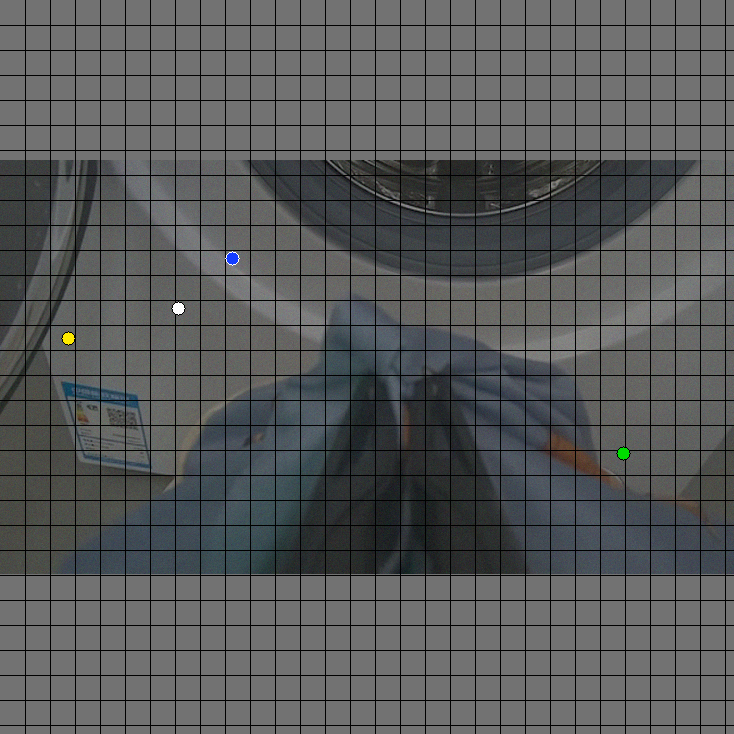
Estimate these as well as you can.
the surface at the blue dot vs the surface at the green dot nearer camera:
the surface at the blue dot
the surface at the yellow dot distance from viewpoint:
476 millimetres
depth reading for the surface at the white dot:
442 millimetres
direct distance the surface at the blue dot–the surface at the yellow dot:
153 millimetres
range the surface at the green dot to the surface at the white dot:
386 millimetres
